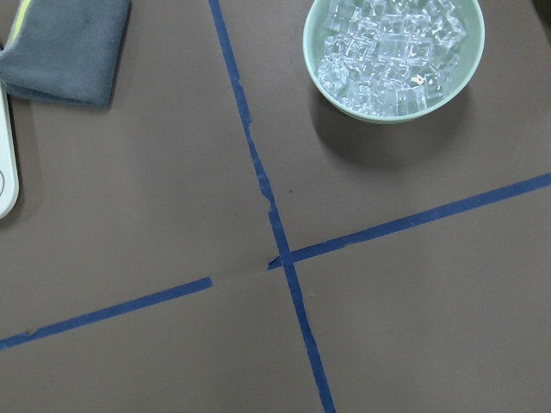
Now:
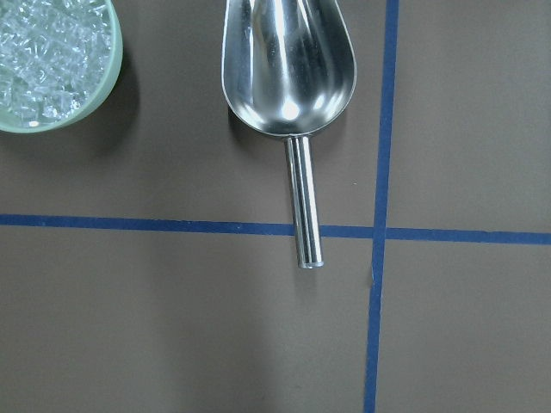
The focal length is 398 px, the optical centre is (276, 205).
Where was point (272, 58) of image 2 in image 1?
out of view
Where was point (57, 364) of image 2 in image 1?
[477, 368]
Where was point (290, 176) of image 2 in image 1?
out of view
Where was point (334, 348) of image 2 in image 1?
out of view
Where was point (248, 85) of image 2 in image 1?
out of view
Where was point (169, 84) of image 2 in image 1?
[489, 55]
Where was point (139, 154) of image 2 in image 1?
[485, 124]
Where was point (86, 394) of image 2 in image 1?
[523, 393]
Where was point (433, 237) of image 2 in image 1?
out of view
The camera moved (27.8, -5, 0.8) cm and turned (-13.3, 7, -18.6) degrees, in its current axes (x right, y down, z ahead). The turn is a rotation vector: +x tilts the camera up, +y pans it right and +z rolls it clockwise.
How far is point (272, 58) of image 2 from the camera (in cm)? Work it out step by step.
Match in image 1: out of view, so can't triangulate
Estimated depth ≈ 29.8 cm
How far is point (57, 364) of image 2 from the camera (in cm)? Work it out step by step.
Match in image 1: (477, 368)
Lens distortion: small
Corrected for the turn = (477, 368) rotated by (13.3, -7, 18.6) degrees = (367, 305)
Shift in x = 367 - 57 = 310 px
Pixels from centre = 367 - 276 = 91 px
Depth = (focal length × move right - pixels from centre × move ahead) / shift = (398 × 27.8 - 91 × 0.8) / 310 = (11064.4 - 72.8) / 310 = 10991.6 / 310 = 35.5 cm
